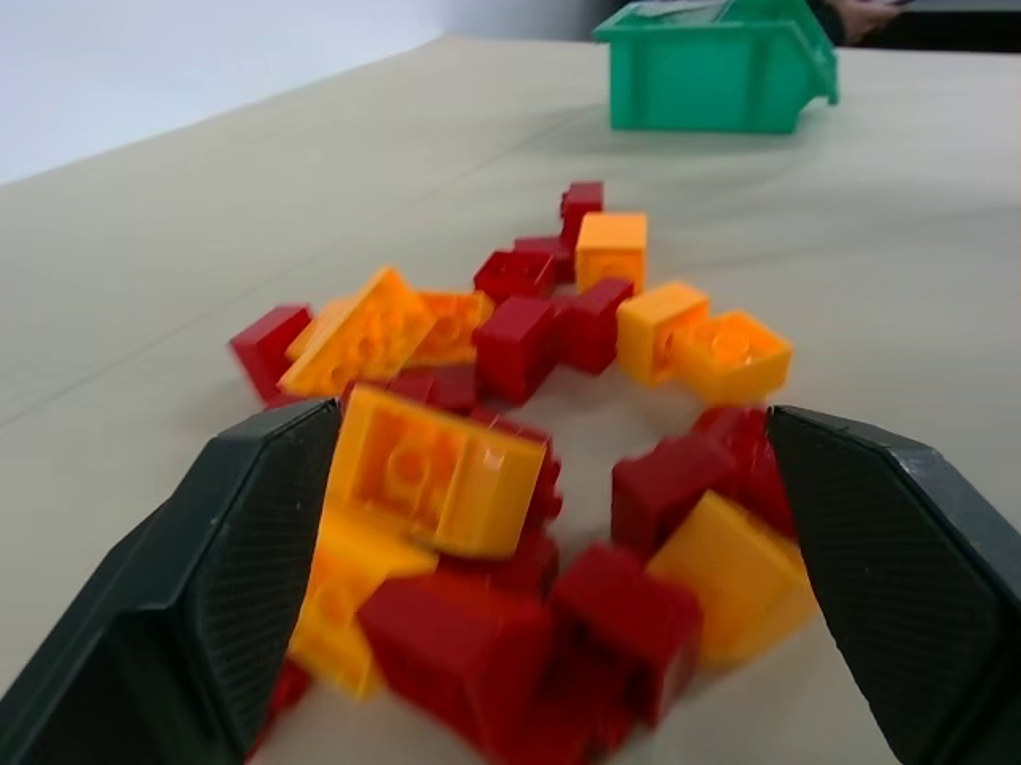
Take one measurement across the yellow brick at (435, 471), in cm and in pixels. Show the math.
True size ≈ 3.3 cm
Endpoints: (417, 545), (450, 415)
Size in the image = √((450 - 417)² + (545 - 415)²) = 134 px
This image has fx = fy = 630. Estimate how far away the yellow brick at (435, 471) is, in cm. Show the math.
Distance = focal length × true size / size in the image = 630 × 3.3 / 134 = 15.5 cm
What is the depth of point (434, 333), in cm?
25.2
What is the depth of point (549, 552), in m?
0.16
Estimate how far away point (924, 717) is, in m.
0.07
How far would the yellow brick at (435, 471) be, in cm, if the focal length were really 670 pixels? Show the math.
Distance = focal length × true size / size in the image = 670 × 3.3 / 134 = 16.5 cm
